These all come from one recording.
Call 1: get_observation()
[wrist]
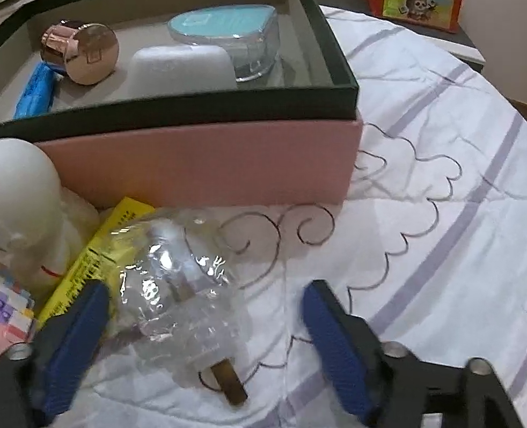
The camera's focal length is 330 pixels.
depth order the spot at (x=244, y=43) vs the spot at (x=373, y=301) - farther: the spot at (x=244, y=43)
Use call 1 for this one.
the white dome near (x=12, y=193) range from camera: 86 mm
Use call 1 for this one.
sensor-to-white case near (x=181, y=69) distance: 117 mm
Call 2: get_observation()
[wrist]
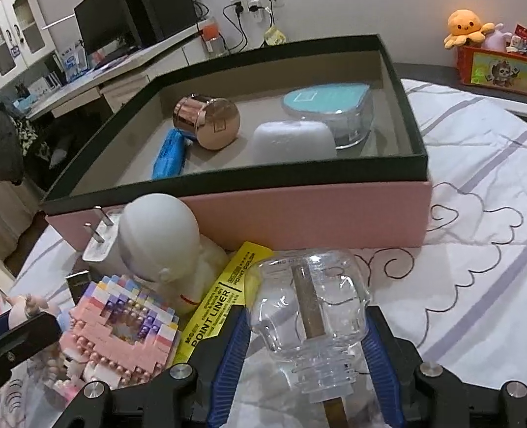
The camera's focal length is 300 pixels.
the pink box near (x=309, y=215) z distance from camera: 149 mm
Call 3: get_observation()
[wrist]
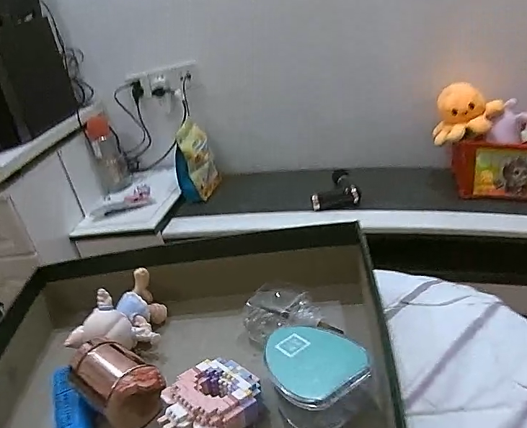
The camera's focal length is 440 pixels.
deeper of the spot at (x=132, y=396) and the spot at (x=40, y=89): the spot at (x=40, y=89)
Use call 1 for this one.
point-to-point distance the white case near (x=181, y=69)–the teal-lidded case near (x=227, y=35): 63 mm
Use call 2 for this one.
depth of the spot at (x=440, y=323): 114 mm
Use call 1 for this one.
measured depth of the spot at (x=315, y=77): 170 mm
